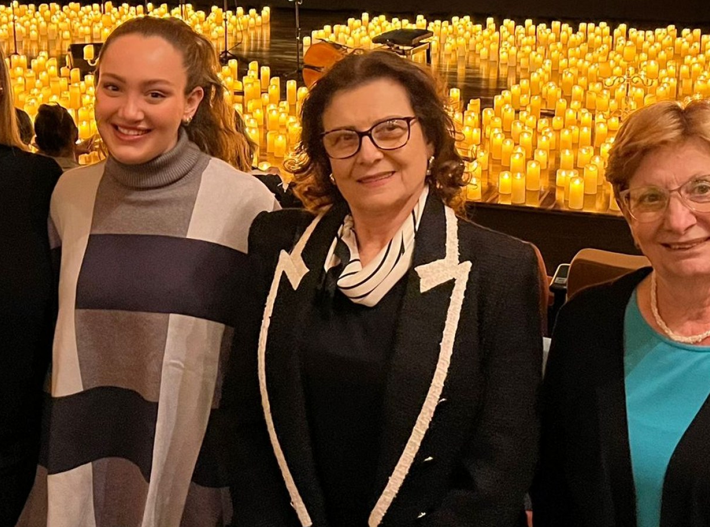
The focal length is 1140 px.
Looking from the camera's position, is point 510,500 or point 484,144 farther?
point 484,144

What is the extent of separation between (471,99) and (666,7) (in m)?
6.81

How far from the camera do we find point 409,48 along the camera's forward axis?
257 inches

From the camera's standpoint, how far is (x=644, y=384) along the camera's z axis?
1670 millimetres

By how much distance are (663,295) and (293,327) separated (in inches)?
21.7

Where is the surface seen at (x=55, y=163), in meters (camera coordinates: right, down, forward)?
(-0.55, -0.18, 2.08)

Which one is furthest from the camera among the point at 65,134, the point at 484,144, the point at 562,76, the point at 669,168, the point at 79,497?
the point at 562,76

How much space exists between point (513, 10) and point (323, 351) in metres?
11.8

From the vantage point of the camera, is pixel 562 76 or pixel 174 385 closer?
pixel 174 385

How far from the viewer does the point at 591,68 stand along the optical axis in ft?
23.4

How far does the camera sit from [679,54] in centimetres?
817

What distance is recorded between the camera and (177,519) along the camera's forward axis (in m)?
1.95

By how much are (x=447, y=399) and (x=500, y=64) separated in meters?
6.99

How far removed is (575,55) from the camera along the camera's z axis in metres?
7.76

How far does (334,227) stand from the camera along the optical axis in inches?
72.1

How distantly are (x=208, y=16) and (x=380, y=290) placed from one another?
9.52m

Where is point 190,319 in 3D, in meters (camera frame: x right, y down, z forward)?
(-0.27, 0.09, 1.88)

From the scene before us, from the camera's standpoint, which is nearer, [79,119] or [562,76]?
[79,119]

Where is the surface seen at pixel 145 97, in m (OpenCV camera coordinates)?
(-0.35, -0.28, 1.88)

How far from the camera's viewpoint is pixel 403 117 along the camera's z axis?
174cm

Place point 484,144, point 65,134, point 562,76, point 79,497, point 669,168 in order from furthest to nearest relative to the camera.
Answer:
point 562,76
point 484,144
point 65,134
point 79,497
point 669,168

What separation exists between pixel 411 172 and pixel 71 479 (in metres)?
0.78

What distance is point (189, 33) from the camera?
1.98m
